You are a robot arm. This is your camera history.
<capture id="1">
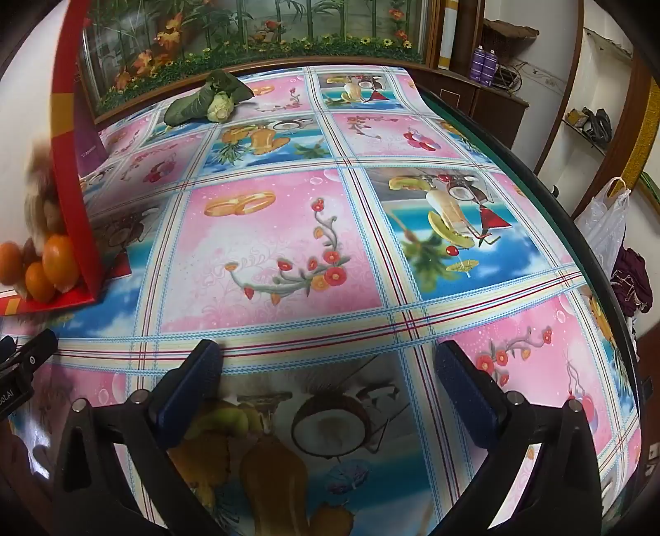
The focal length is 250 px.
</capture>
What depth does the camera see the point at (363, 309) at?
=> 5.0 inches
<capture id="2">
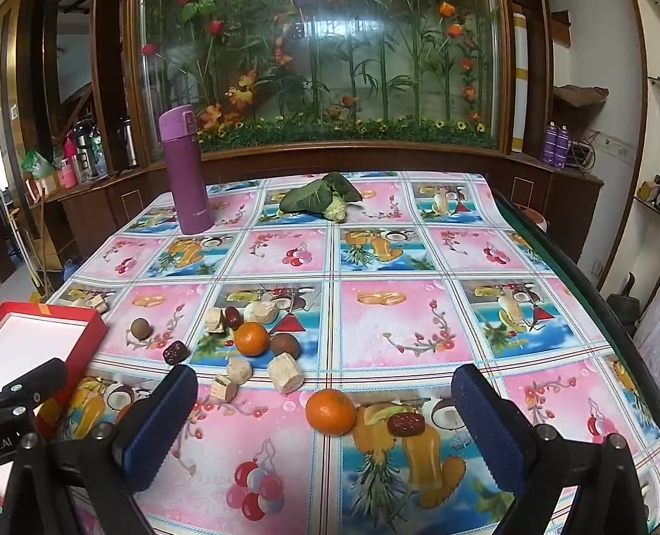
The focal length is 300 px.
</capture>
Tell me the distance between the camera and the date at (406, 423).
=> 7.9 inches
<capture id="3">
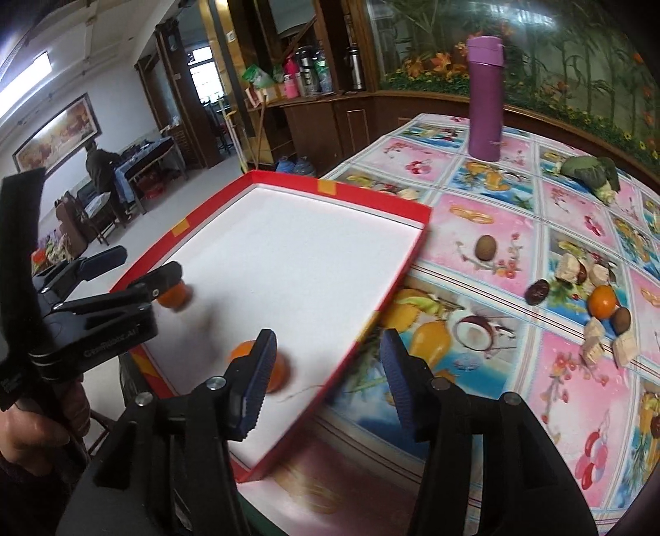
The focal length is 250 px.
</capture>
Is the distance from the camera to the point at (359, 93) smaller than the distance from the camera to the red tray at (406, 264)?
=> no
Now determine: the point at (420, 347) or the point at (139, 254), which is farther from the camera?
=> the point at (139, 254)
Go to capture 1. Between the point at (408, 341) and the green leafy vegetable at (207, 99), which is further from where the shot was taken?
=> the green leafy vegetable at (207, 99)
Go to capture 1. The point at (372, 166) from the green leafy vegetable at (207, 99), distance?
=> 9.9 inches
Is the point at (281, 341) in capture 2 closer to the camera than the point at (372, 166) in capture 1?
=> no
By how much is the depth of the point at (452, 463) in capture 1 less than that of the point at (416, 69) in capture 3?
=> 34.6 inches
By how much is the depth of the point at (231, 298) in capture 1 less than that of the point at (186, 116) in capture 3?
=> 98.1 inches
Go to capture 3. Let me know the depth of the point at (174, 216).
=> 89.9 inches
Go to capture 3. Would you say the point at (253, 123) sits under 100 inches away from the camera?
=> yes
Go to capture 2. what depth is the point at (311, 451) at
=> 7.3 inches
